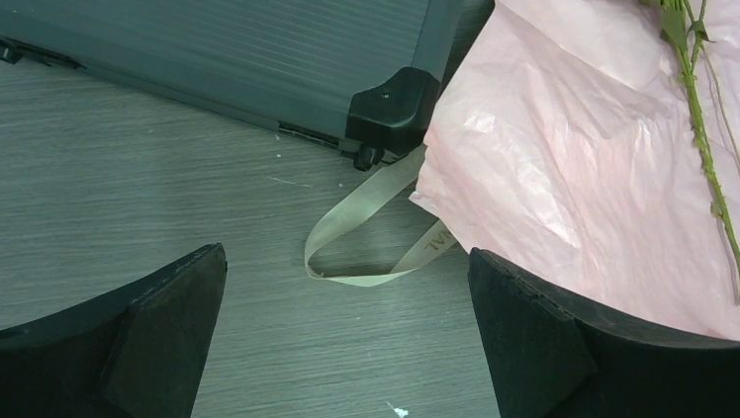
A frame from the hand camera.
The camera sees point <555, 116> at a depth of 12.2 inches.
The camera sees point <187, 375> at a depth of 4.5 inches.
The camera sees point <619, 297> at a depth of 12.4 inches.
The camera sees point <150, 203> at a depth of 13.2 inches.
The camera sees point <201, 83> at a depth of 9.9 inches.
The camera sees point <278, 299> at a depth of 13.4 inches.
